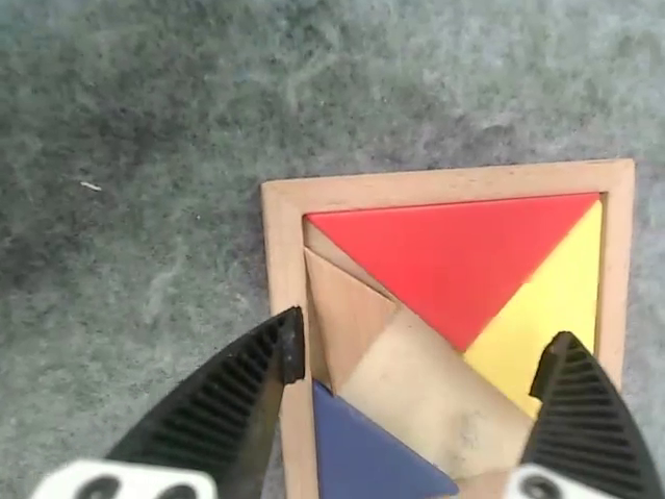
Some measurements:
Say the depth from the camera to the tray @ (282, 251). ~144mm
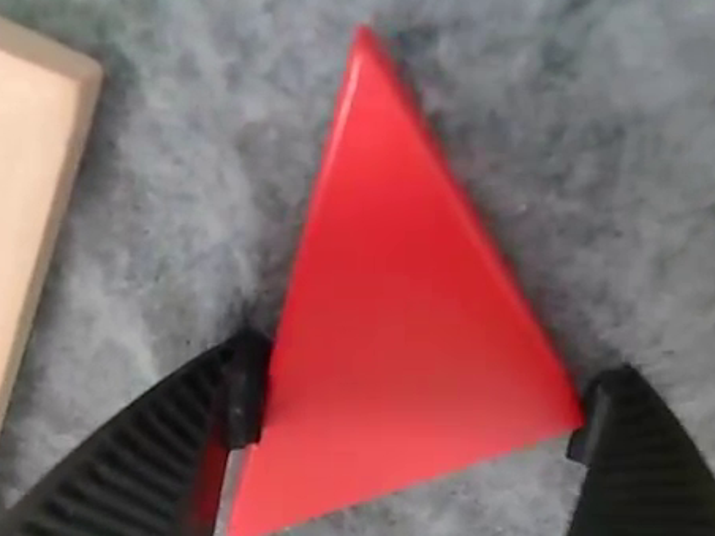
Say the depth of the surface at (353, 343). ~110mm
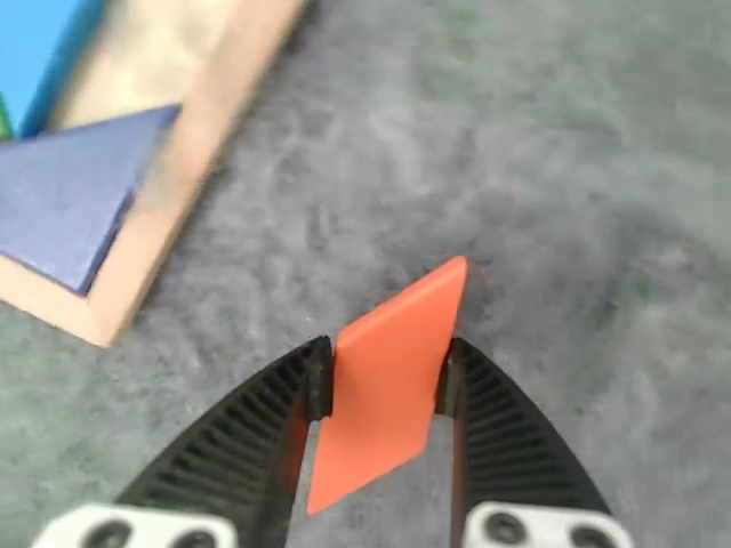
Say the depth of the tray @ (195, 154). ~121mm
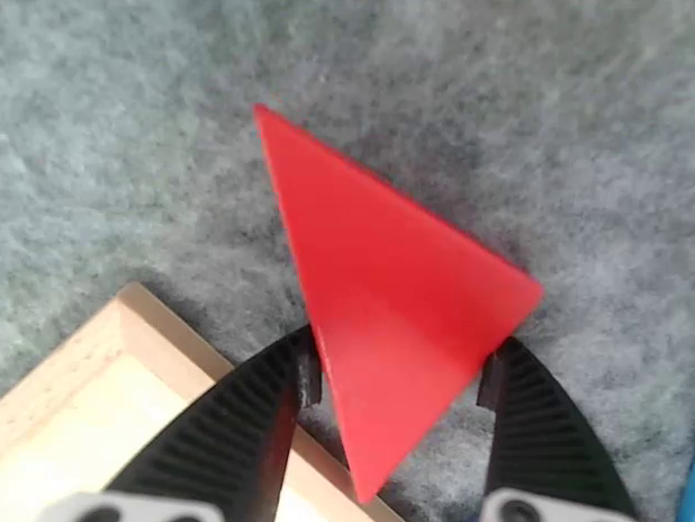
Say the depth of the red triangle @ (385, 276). ~104mm
